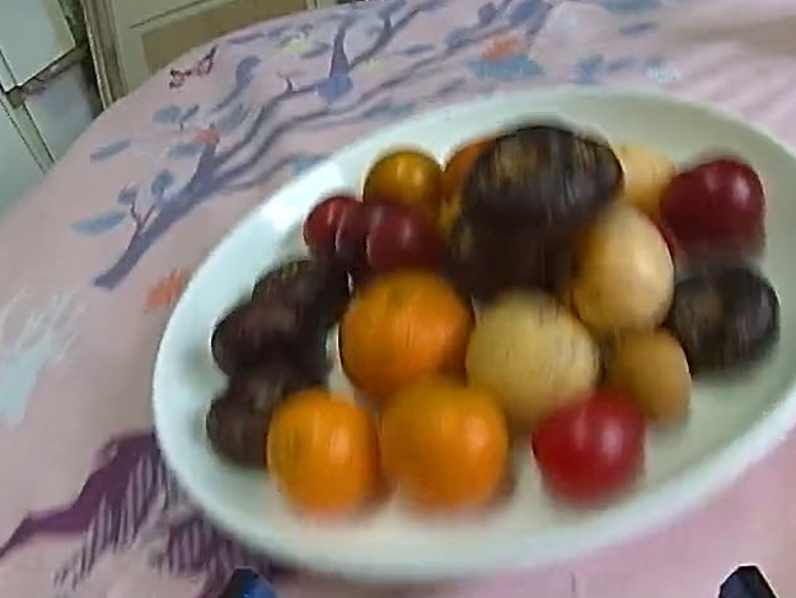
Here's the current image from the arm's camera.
If a vertical line is drawn on the image halfway between the orange at column 443, row 434 and the dark fruit at column 725, row 313, is the orange at column 443, row 434 to its right or left? -> Left
From the camera's view, would pushing the dark fruit at column 725, row 313 on its right side make it slide toward the orange at column 443, row 434? -> Yes
